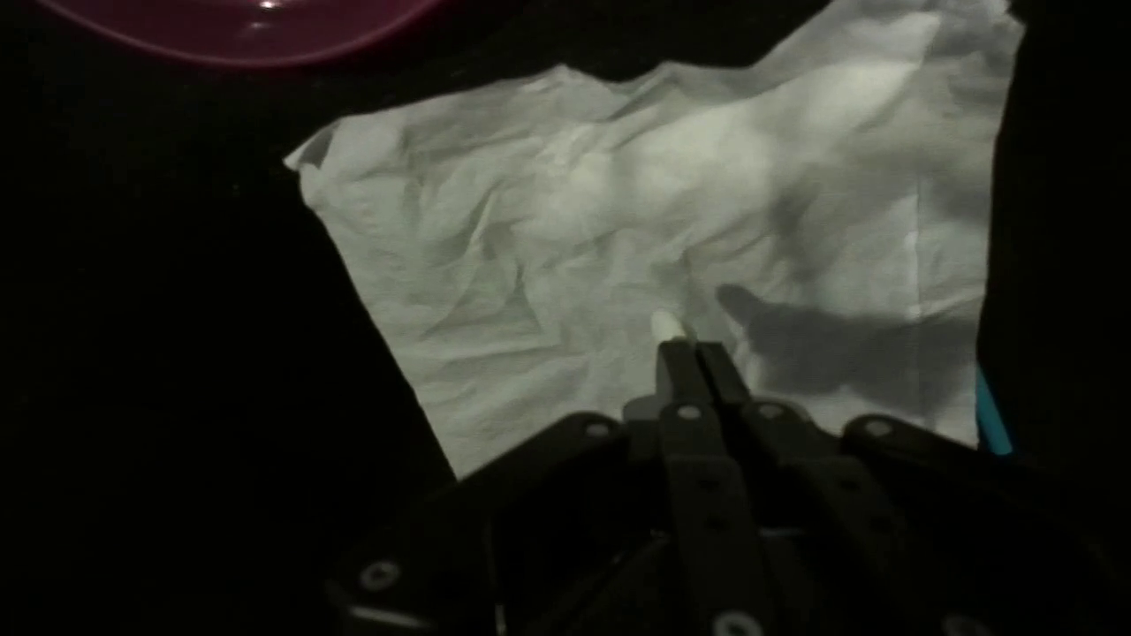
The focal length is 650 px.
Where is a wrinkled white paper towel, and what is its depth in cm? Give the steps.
Pixel: (551, 204)
Edge pixels: (344, 257), (987, 215)
Size in the image = sqrt((987 - 344)**2 + (257 - 215)**2) = 644 px
True size ~ 20.2 cm
Depth = focal length * true size / size in the image = 650 * 20.2 / 644 = 20.4 cm
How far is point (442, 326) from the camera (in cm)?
23.6
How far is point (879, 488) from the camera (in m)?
0.098
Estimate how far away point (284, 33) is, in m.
0.170
